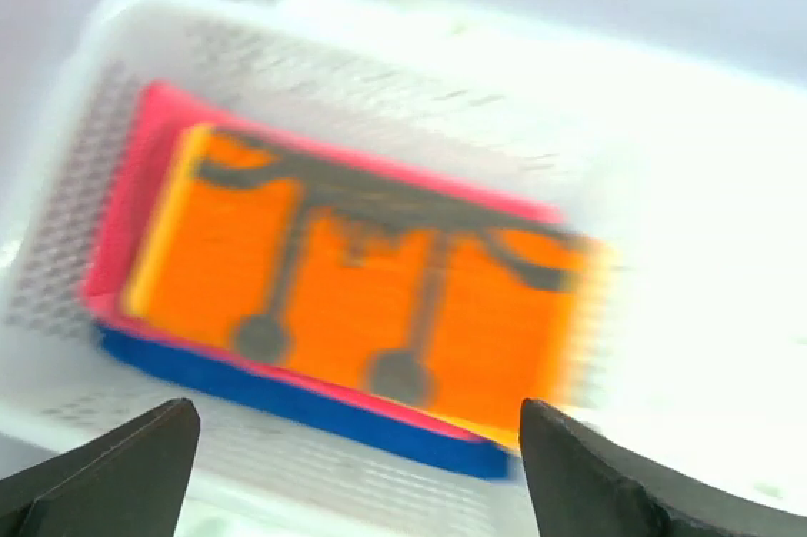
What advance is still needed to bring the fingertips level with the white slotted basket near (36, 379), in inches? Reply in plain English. Projected onto the approach axis, the distance from the fingertips to the white slotted basket near (36, 379) comes to 4.3 inches.
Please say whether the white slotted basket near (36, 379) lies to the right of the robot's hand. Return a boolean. false
